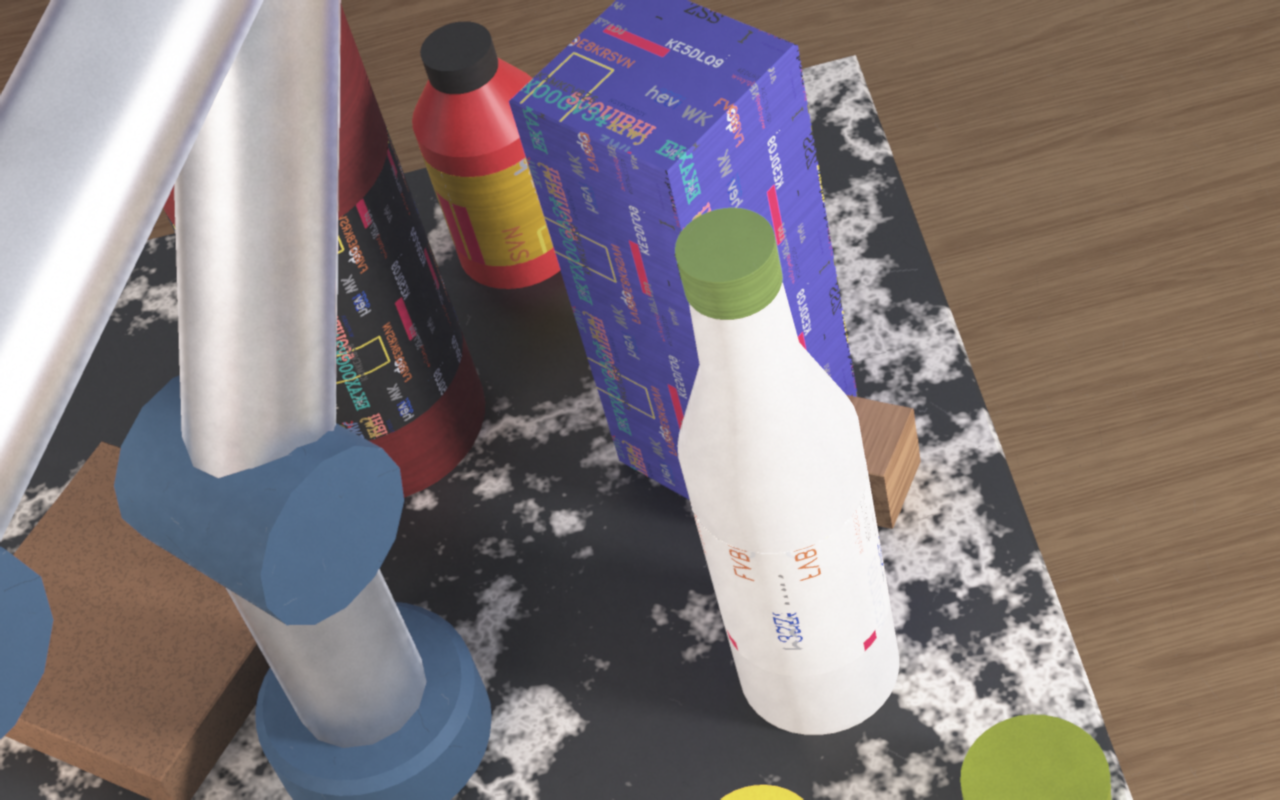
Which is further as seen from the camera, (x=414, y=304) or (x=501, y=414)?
(x=501, y=414)

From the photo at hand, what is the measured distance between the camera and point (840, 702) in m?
0.808

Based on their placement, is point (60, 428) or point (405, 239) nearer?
point (405, 239)

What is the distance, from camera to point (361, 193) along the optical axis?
81.8 cm

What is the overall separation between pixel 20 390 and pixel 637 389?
0.355 metres

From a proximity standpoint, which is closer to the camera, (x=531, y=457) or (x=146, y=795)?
(x=146, y=795)

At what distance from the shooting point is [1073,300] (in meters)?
1.767

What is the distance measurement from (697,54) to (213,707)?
0.307m

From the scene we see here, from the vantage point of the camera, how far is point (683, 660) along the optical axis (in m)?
0.853

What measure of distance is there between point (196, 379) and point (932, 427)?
0.329m

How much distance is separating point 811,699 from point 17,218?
0.367 metres

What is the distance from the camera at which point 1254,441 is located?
1.651 m

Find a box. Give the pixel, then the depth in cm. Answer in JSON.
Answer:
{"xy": [656, 163], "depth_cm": 73.4}

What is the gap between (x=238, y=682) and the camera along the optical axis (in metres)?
0.860

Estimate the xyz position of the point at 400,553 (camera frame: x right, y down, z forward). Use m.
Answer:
(-0.097, 0.062, 0.911)

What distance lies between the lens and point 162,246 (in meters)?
1.052

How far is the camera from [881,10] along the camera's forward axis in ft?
6.633

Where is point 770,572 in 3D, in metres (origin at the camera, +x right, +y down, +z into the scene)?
(0.043, 0.057, 0.744)
